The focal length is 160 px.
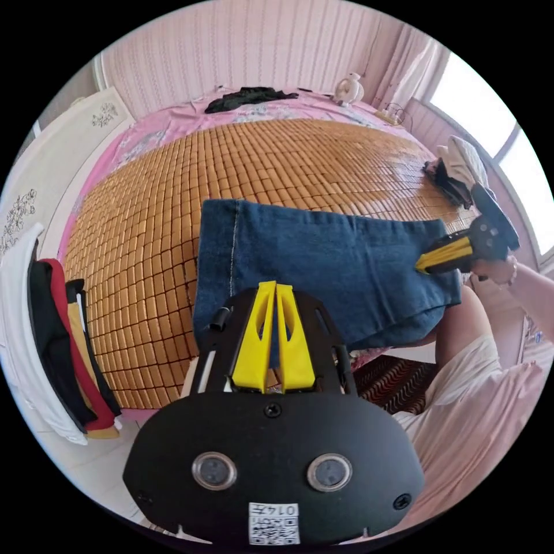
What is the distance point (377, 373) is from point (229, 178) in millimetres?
779

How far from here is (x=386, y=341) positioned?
260 mm

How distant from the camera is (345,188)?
385 millimetres

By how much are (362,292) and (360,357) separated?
128 mm

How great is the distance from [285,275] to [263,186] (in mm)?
248

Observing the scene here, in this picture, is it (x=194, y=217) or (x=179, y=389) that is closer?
(x=179, y=389)

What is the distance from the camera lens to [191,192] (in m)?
0.342

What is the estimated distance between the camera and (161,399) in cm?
20.8

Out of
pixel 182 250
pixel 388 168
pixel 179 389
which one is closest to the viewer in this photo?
pixel 179 389

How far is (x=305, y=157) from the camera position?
1.356 ft

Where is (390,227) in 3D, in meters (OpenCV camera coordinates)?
(0.269, -0.134, 0.325)

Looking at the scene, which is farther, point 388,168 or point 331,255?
point 388,168

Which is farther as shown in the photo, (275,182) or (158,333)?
(275,182)

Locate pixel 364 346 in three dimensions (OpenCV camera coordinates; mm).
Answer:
(154, 115, 258)

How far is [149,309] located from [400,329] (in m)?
0.497

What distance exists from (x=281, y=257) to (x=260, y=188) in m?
0.206

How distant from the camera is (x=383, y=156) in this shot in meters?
0.487

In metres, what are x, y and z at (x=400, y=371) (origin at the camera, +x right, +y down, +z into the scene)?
(0.395, 0.290, 0.396)

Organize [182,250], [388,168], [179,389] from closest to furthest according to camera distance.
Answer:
[179,389], [182,250], [388,168]

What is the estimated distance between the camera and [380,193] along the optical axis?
0.399 meters

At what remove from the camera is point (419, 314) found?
0.264 meters

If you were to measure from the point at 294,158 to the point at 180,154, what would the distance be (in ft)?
1.320

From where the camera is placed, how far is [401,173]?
18.26 inches
